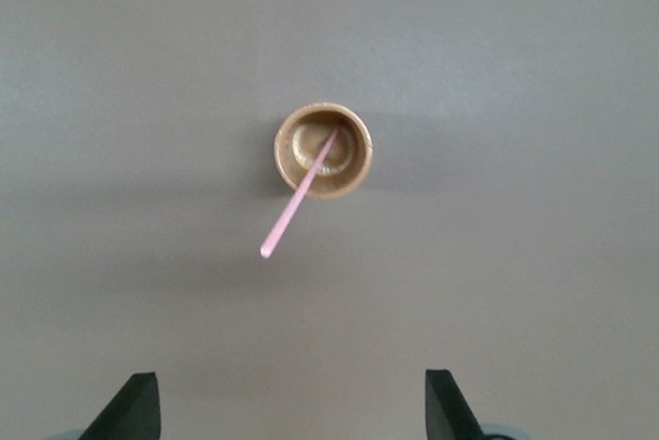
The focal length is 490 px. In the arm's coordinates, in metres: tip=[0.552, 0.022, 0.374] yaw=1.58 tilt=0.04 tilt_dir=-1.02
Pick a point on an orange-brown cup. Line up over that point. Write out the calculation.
Orange-brown cup: at (300, 139)
Going straight down, the gripper lands at: (323, 212)
Error right in the image ≈ -0.022 m
Error up in the image ≈ 0.080 m
Image right, in the arm's axes = (cos(yaw), sin(yaw)) = (cos(1.58), sin(1.58)) = (-0.009, 1.000)
Image up, in the arm's axes = (-sin(yaw), cos(yaw)) = (-1.000, -0.009)
Move = error right · image right + error up · image up = -0.022 · (-0.009, 1.000) + 0.080 · (-1.000, -0.009) = (-0.080, -0.023) m
Goal = tip + move = (0.552, 0.022) + (-0.080, -0.023) = (0.472, -0.001) m
Distance to move = √((-0.080)² + (-0.023)²) = 0.083 m
Already lined up (within 0.02 m)? 0.083 ≥ 0.02, so no
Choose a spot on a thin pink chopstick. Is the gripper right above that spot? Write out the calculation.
Thin pink chopstick: at (275, 235)
Going straight down, the gripper lands at: (323, 212)
Error right in the image ≈ -0.031 m
Error up in the image ≈ 0.010 m (measured in the arm's xy plane; from this camera angle, the point appears below the landing spot)
Image right, in the arm's axes = (cos(yaw), sin(yaw)) = (cos(1.58), sin(1.58)) = (-0.009, 1.000)
Image up, in the arm's axes = (-sin(yaw), cos(yaw)) = (-1.000, -0.009)
Move = error right · image right + error up · image up = -0.031 · (-0.009, 1.000) + 0.010 · (-1.000, -0.009) = (-0.010, -0.031) m
Goal = tip + move = (0.552, 0.022) + (-0.010, -0.031) = (0.542, -0.009) m
Distance to move = √((-0.010)² + (-0.031)²) = 0.033 m
Lined up (within 0.02 m)? 0.033 ≥ 0.02, so no
